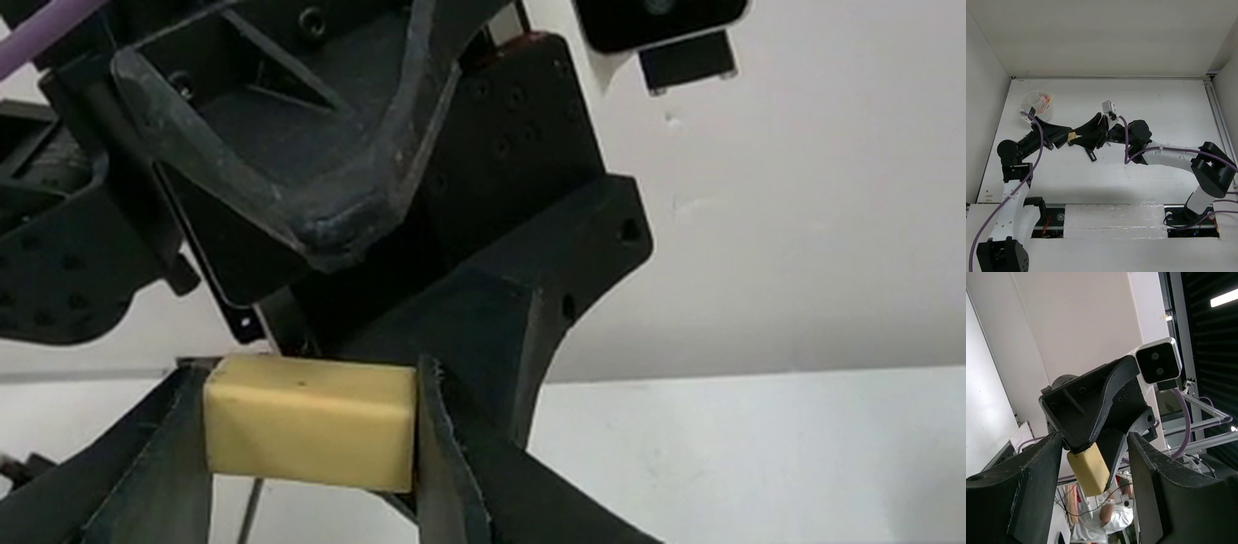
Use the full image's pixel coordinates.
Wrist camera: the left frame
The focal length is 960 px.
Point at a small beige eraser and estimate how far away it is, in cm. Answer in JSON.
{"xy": [311, 417], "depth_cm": 13.2}
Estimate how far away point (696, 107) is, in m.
0.598
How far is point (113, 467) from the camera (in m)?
0.099
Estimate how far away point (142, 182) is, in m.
0.286
